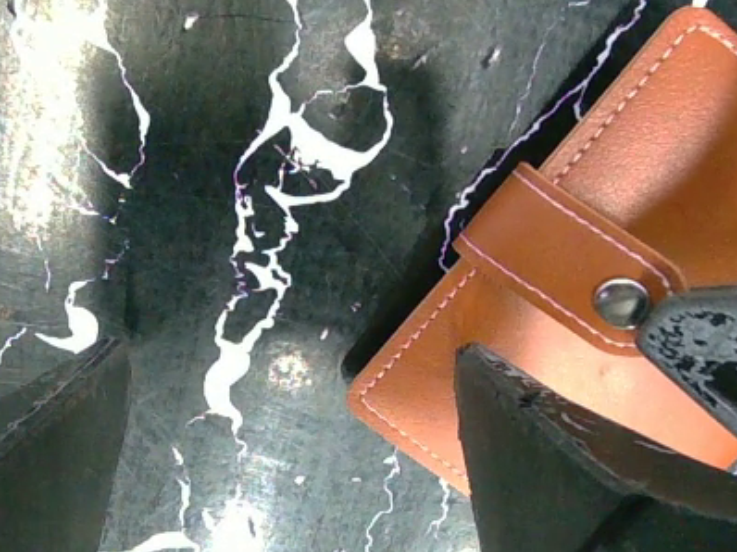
Give the depth of point (x=562, y=334) relative to the camera.
Somewhere near 156 mm.
How much distance separates the camera from point (x=458, y=178)?
152 mm.
I want to know how far point (x=2, y=276) is from the camera.
Point (x=2, y=276) sits about 144 mm away.
Need the farther of point (x=497, y=163) and point (x=49, y=62) from the camera.
Point (x=497, y=163) lies farther out.
Compute the depth of point (x=291, y=425) in camera coordinates.
Around 168 mm.
